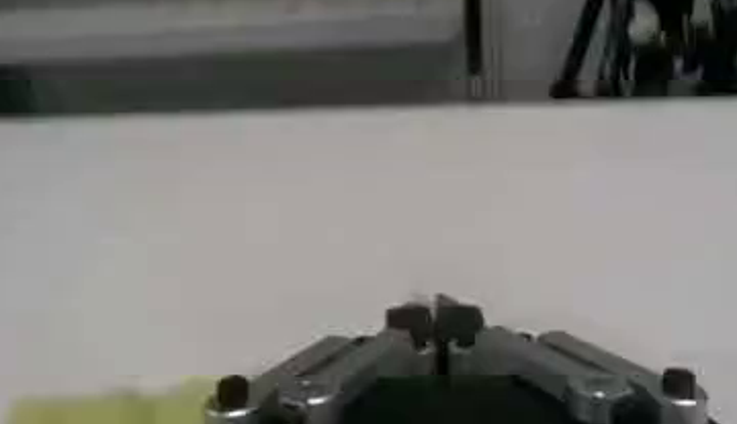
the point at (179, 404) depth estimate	22.0 centimeters.
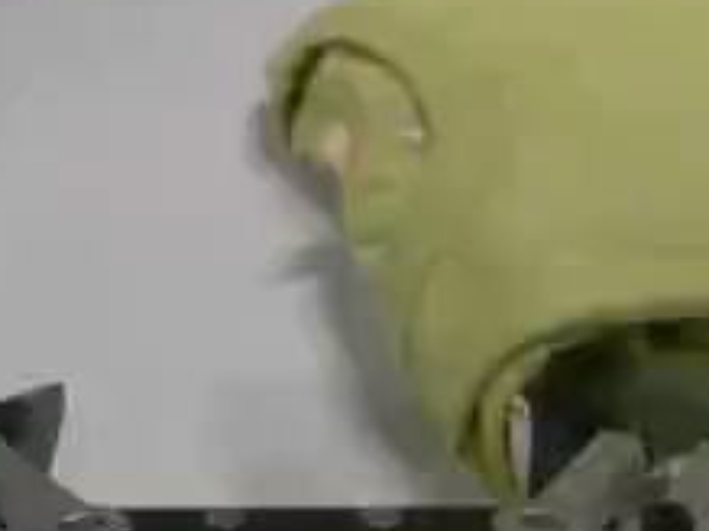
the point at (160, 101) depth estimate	40.8 centimeters.
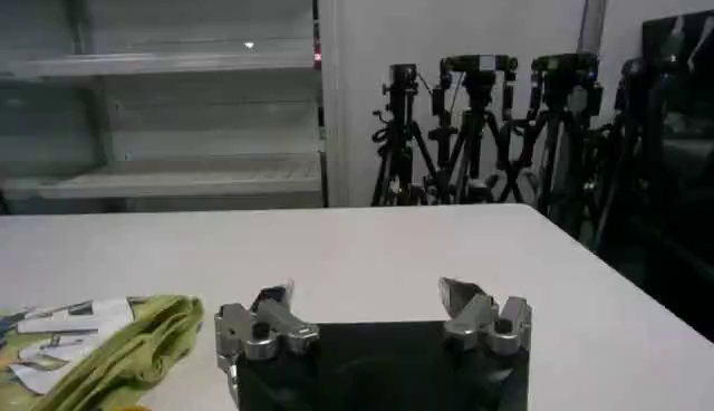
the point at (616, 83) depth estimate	159.7 centimeters.
